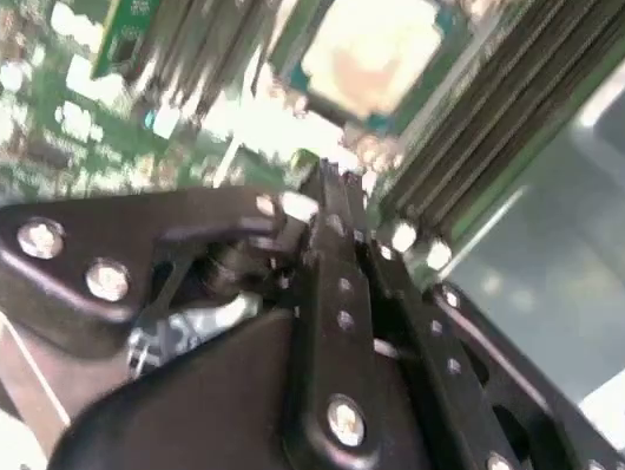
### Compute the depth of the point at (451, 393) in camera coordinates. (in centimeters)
about 7.9 cm

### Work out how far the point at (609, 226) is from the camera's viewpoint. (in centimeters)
about 16.5 cm

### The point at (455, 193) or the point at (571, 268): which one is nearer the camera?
the point at (571, 268)

